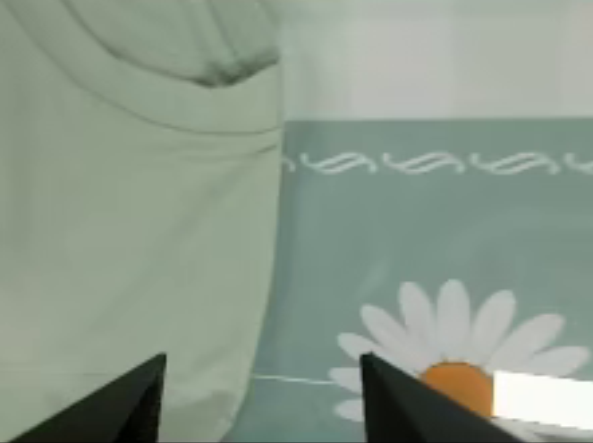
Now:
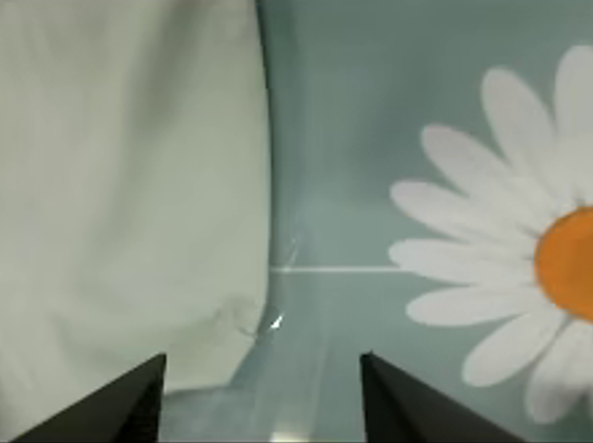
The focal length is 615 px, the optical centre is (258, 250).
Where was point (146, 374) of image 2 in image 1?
on the gripper
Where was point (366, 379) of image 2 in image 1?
on the gripper
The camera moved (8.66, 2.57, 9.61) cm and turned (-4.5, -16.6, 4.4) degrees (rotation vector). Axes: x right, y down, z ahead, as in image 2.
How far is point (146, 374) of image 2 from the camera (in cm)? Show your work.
Same point in image 1: it moves with the camera, so can't triangulate
Estimated depth ≈ 17.4 cm
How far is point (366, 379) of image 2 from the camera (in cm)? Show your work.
Same point in image 1: it moves with the camera, so can't triangulate
Estimated depth ≈ 18.9 cm
